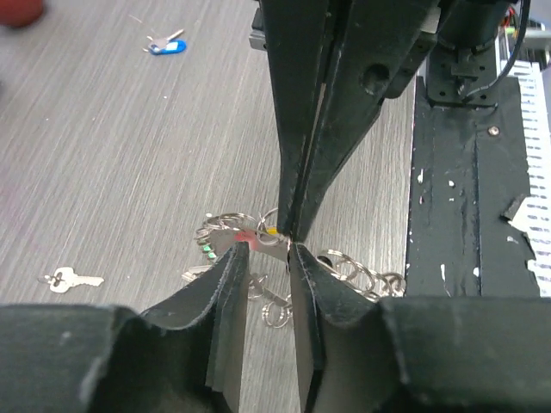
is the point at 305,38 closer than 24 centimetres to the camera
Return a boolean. true
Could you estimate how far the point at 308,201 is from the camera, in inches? 5.6 inches
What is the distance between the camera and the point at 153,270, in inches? 12.5 inches
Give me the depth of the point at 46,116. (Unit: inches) 16.4 inches
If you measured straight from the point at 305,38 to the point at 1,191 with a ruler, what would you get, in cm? 42.3 centimetres
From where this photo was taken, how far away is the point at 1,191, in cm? 37.7 centimetres
